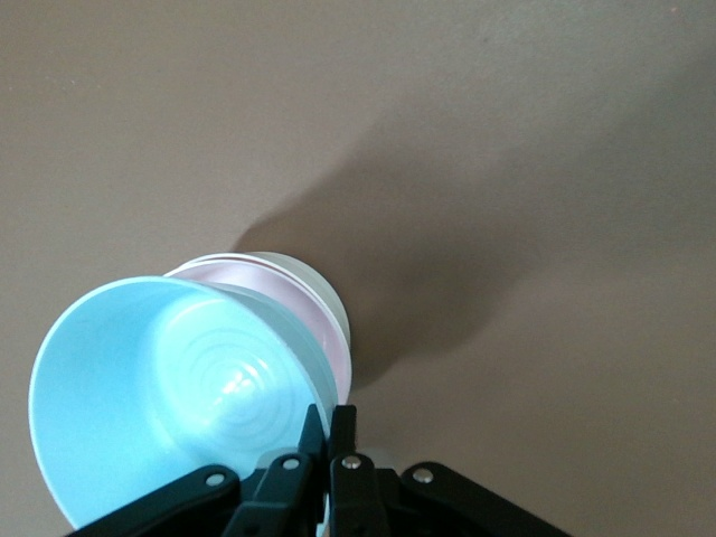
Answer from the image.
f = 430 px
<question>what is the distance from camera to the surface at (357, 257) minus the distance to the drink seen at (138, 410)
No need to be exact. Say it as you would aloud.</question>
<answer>Not in view</answer>
